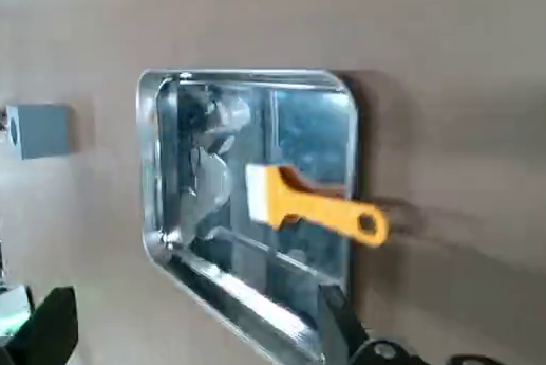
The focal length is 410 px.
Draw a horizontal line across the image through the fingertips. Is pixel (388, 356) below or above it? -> below
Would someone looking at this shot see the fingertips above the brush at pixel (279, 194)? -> no
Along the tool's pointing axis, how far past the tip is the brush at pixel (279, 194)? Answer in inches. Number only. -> 5.1
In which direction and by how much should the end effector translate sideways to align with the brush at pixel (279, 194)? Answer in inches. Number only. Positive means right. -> 1.8
